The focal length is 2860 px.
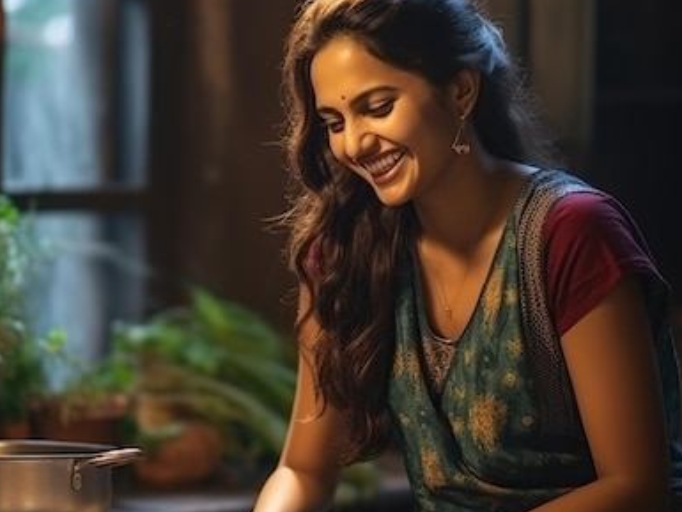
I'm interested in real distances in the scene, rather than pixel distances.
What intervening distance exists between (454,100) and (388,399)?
1.54ft

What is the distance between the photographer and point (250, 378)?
18.6 ft

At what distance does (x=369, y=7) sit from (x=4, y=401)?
169 centimetres

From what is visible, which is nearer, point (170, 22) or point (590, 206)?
point (590, 206)

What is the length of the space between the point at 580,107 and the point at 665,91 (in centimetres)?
34

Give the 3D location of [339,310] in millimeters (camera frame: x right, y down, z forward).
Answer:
(-3, 78, 4075)

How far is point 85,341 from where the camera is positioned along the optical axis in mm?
6006

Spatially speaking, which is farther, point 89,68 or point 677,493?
point 89,68

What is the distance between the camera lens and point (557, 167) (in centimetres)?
410

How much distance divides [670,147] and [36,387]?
194 cm

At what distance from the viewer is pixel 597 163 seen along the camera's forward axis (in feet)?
21.9

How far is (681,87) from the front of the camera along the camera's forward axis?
6575mm

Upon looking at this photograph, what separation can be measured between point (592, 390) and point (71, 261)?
248 centimetres

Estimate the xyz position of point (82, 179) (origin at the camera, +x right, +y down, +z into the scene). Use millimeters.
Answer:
(-543, -160, 5992)

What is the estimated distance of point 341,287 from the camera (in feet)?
13.4

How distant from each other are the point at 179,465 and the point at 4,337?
1.84 feet

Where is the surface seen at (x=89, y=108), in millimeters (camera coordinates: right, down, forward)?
(-529, -309, 5998)

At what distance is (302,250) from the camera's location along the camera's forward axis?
163 inches

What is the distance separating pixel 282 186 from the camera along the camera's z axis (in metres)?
5.97

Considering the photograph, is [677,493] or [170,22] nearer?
[677,493]

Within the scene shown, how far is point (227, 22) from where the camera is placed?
6.01 meters
